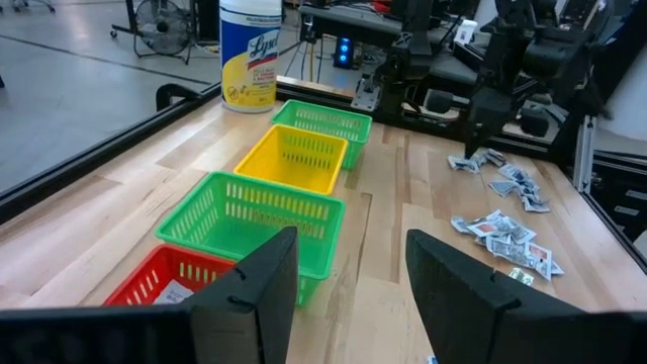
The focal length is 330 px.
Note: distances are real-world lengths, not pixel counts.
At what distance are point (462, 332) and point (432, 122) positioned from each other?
67.1 centimetres

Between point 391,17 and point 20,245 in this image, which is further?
point 391,17

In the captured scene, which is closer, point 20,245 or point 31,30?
point 20,245

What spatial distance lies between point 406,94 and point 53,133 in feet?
7.820

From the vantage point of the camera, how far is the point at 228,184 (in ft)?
1.186

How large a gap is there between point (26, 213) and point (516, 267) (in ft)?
1.815

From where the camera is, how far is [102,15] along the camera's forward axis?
184.40 inches

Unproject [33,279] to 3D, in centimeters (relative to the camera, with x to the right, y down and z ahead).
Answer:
(-25.6, 8.3, 28.3)

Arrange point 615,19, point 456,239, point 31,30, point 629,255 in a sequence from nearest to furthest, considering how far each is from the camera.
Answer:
1. point 456,239
2. point 629,255
3. point 615,19
4. point 31,30

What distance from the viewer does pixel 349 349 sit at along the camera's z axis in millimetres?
276

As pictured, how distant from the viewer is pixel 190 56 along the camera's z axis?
382.4 cm

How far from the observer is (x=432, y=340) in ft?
0.287

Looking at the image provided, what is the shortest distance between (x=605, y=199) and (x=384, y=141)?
19.15 inches

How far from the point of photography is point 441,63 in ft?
3.418

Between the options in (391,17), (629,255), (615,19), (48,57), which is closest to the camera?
(629,255)

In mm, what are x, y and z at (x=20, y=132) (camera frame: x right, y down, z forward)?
(-1924, -327, 2039)

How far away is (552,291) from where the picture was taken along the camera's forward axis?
1.204ft

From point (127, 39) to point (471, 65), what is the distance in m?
4.363

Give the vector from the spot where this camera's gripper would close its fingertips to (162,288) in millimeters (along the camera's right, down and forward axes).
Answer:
(-144, 66, 156)

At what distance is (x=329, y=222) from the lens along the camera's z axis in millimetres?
360

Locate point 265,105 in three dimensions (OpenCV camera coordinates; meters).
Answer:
(-0.122, -0.159, 0.655)

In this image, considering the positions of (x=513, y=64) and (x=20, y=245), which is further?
(x=513, y=64)

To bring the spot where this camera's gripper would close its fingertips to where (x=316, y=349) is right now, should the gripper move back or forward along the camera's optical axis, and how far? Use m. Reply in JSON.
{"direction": "forward", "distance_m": 0.162}

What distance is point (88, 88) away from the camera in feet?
8.935

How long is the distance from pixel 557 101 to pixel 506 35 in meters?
0.118

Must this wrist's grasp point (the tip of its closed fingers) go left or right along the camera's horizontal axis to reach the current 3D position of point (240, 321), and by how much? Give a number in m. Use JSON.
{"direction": "left", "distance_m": 0.024}

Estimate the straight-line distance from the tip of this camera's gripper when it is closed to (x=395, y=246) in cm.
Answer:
29.6
